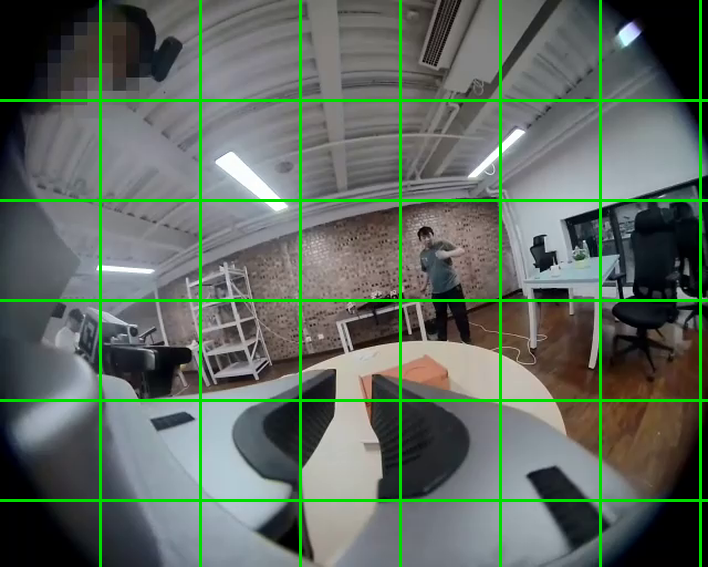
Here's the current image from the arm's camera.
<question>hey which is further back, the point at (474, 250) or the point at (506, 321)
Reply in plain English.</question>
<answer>I'd go with the point at (474, 250).</answer>
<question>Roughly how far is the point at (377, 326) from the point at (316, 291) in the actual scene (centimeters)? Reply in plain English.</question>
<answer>125 cm or so.</answer>
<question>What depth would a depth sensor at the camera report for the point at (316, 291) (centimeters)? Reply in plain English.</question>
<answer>Maybe 290 cm.</answer>
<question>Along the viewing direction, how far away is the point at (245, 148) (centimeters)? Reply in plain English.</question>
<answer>Approximately 138 cm.</answer>
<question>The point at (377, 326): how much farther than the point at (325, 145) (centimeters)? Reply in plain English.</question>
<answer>I'd say 151 cm.</answer>
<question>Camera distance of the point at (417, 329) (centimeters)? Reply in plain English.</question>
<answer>Approximately 292 cm.</answer>
